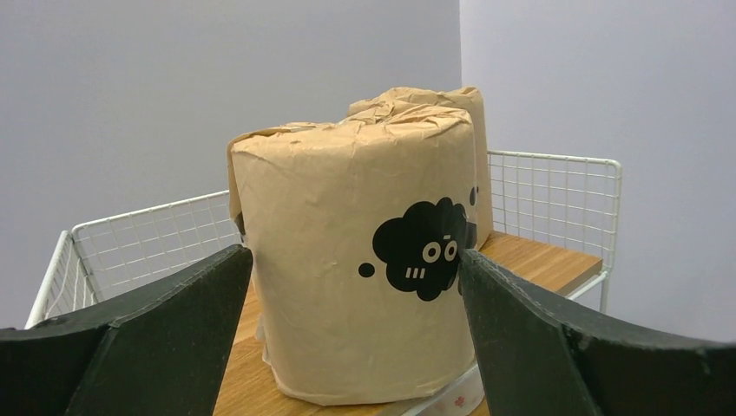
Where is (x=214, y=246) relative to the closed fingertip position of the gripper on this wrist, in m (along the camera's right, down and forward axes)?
(-0.117, 0.010, 0.154)

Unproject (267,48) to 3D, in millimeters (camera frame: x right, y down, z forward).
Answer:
(-115, -194, 439)

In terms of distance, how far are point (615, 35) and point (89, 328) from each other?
0.543m

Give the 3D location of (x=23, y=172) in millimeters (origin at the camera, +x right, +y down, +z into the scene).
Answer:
(-312, -37, 338)

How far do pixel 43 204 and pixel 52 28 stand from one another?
16.0 centimetres

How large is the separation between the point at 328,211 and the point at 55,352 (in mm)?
80

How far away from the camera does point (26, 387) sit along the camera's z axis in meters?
0.055

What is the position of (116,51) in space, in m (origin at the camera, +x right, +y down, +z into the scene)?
(-0.243, -0.158, 0.362)

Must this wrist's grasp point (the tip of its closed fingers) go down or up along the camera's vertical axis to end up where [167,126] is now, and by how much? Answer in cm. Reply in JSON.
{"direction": "up", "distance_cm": 10.7}

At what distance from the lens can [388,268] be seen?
5.25 inches

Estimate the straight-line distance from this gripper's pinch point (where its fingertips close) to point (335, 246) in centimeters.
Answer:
2.2

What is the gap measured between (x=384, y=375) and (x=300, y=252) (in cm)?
6.1

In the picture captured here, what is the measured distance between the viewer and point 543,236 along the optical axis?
0.987ft

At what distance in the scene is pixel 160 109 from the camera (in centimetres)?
38.7

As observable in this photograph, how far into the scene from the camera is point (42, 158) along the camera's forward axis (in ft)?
1.127

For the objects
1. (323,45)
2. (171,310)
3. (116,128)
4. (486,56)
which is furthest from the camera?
(486,56)

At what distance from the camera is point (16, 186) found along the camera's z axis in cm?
33.7

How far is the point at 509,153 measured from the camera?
11.51 inches

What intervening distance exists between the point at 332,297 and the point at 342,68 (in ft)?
1.390

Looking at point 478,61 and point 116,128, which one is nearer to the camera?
point 116,128

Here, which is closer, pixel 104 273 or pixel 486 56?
pixel 104 273

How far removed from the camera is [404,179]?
12.5 cm

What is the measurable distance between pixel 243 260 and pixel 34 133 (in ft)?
1.105

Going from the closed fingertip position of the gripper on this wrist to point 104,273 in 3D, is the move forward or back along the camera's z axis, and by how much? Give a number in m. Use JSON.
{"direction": "forward", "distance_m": 0.110}

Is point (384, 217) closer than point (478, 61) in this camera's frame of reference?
Yes

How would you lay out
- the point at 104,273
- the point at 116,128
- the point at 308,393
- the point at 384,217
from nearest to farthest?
1. the point at 384,217
2. the point at 308,393
3. the point at 104,273
4. the point at 116,128

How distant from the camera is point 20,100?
33.1cm
